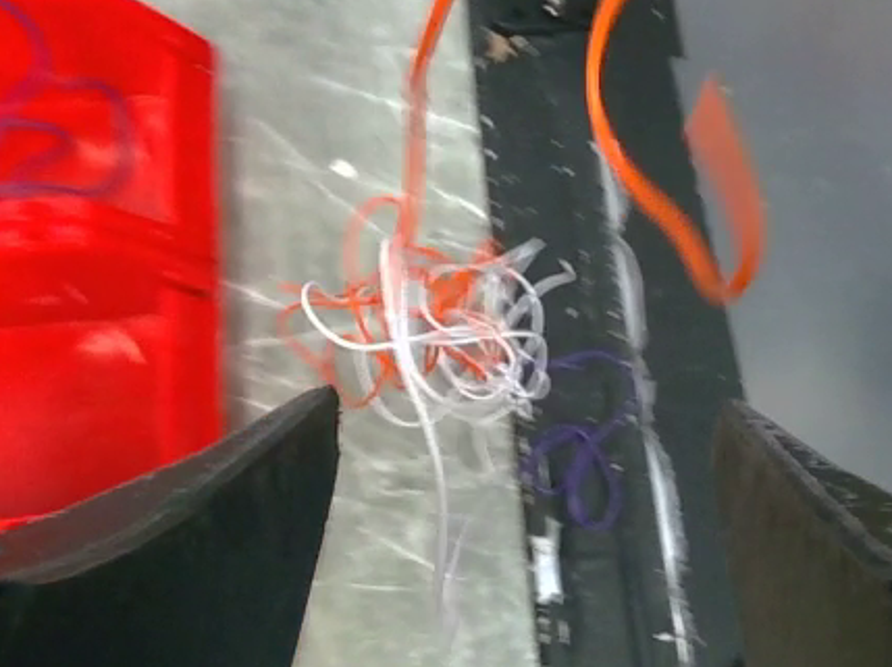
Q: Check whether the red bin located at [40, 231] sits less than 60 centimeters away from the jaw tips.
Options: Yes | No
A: Yes
